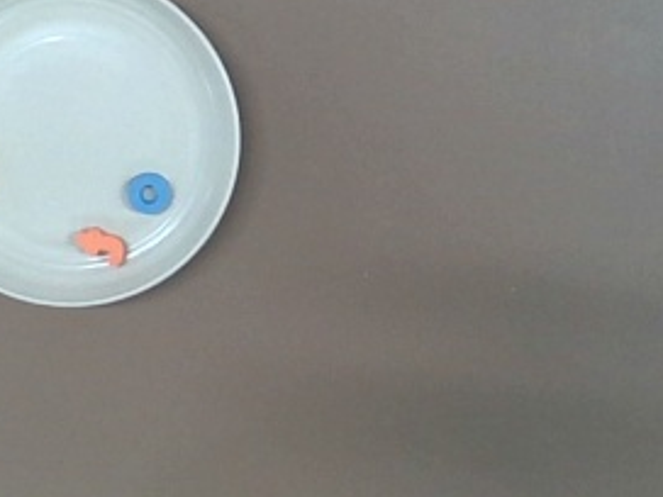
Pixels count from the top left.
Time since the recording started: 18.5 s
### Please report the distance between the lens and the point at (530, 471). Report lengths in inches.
The distance between the lens and the point at (530, 471) is 25.3 inches.

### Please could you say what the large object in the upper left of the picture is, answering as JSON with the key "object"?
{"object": "plate"}

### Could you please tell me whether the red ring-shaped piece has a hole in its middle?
It does have a hole in its middle, but the ring-shaped piece is blue rather than red.

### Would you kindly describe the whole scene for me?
A pale, round plate sits on a plain brownish-grey surface, partly cut off by the edge of the picture. On it are a small blue ring and a small, curved orange piece. The rest of the surface looks empty.

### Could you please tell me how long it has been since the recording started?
It has been 18.5 seconds since the recording started.

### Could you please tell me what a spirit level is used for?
A spirit level is used to check whether a surface is perfectly horizontal or vertical.

